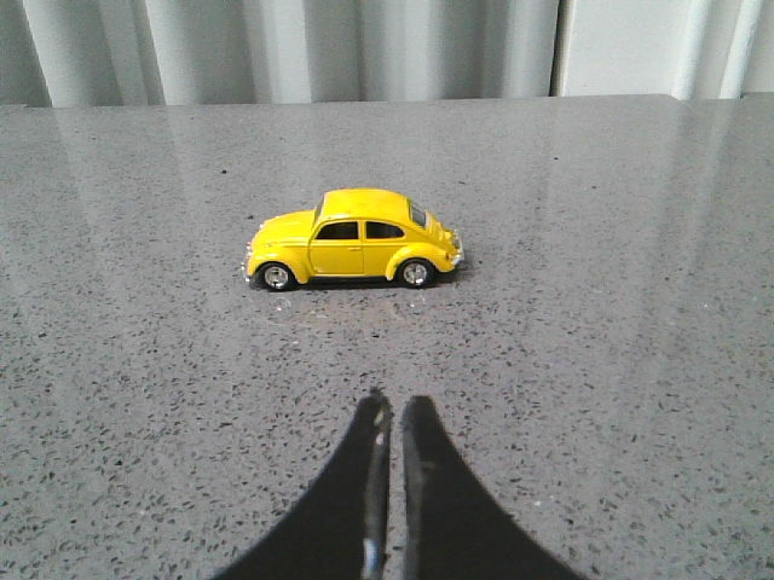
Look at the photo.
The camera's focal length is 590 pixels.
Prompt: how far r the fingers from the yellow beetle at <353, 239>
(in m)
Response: Approx. 0.174 m

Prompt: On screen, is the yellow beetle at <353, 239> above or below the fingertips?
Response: Above

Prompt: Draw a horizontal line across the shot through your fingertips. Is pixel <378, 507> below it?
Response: Yes

